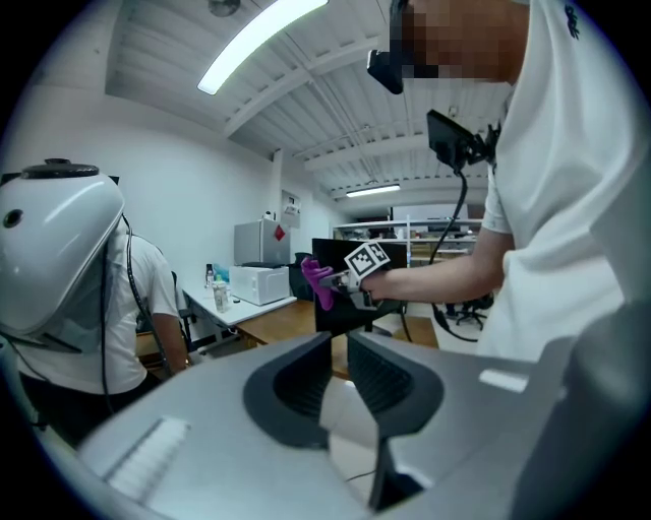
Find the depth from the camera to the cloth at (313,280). around 1.4 feet
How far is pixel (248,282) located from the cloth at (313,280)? around 2.5 feet
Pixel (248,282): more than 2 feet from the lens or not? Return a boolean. true
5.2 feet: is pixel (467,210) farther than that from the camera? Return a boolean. true
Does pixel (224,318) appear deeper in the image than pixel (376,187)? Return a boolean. false
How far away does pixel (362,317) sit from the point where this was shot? around 2.0 feet
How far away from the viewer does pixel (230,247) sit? around 5.6 feet
